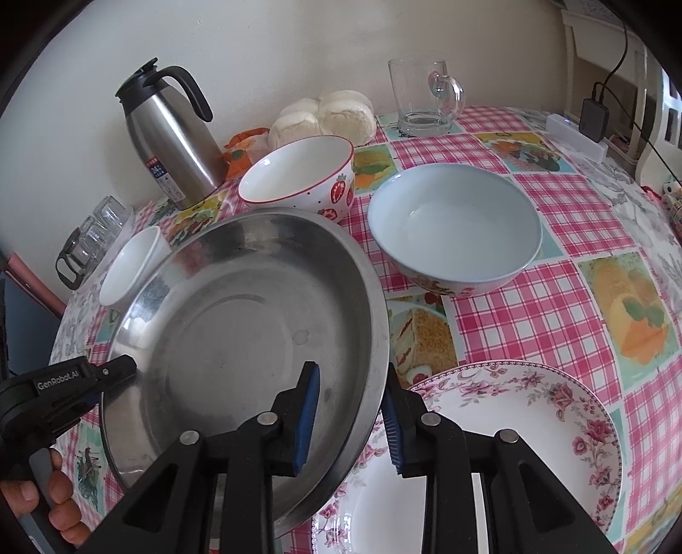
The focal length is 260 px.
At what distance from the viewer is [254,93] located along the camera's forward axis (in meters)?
0.362

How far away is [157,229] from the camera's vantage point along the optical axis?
0.776ft

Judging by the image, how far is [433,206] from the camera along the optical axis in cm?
18.5

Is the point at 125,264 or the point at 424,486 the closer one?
the point at 424,486

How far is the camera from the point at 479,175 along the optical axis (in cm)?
16.5

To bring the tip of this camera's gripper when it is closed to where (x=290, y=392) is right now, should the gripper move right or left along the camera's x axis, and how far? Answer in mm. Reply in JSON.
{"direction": "left", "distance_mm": 22}

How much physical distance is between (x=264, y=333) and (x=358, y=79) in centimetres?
47.9

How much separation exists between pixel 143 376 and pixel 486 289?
263 millimetres

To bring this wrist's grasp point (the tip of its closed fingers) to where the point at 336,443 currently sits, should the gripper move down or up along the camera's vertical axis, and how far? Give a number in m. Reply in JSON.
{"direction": "down", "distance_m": 0.034}

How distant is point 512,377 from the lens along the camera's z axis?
0.119m

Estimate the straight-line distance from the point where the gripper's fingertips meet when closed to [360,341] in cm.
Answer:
1.7

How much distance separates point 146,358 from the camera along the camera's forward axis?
0.581 ft

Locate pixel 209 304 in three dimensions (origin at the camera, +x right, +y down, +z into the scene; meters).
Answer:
(-0.113, 0.003, 0.196)

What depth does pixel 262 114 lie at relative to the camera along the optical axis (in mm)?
404

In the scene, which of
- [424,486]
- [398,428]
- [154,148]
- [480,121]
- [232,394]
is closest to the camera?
[398,428]

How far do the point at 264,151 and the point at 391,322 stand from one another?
331mm

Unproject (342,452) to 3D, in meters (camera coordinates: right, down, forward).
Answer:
(-0.001, 0.057, 0.087)

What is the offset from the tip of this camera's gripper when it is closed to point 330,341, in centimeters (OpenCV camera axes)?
(-1.0, -1.2, 2.3)

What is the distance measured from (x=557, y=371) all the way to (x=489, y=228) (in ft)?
0.360

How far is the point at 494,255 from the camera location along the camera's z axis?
0.156 metres

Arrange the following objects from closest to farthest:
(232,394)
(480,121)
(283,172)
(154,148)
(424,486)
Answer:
(424,486), (232,394), (283,172), (154,148), (480,121)

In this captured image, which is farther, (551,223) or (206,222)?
(206,222)

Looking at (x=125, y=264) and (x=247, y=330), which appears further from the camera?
(x=125, y=264)

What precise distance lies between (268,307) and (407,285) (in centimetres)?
10.2

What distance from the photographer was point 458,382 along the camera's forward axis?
12.6 cm

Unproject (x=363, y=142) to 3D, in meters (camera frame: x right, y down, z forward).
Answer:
(0.024, -0.220, 0.317)

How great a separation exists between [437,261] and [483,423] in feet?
0.352
